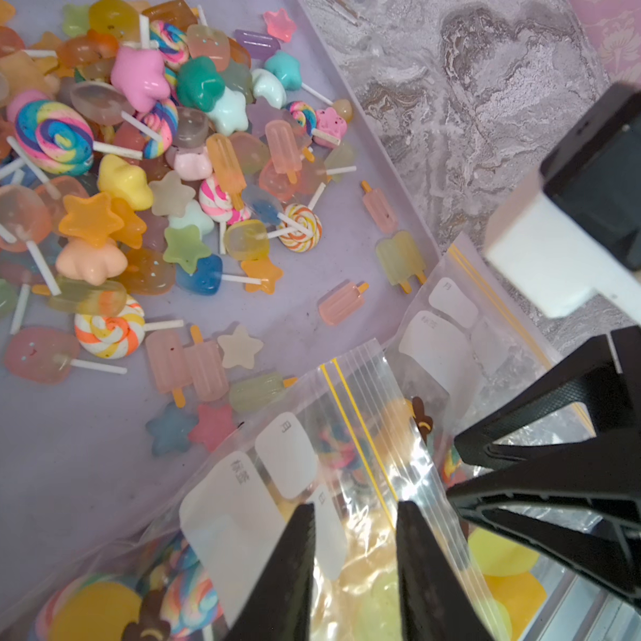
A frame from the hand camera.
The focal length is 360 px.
Tell me how much farther the gripper must advance to line up with the ziploc bag at (466, 350).
A) 10 centimeters
B) 5 centimeters
C) 35 centimeters
D) 19 centimeters
Answer: A
Please report the left/right offset of the lilac tray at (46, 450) from the gripper.
A) left 13 centimeters
B) right 13 centimeters
Answer: A
The lilac tray: still ahead of the fingertips after they advance 2 centimeters in the direction they face?
A) No
B) Yes
Answer: B
The ziploc bag at (466, 350): left or right of the hand?
A) right
B) left
Answer: A
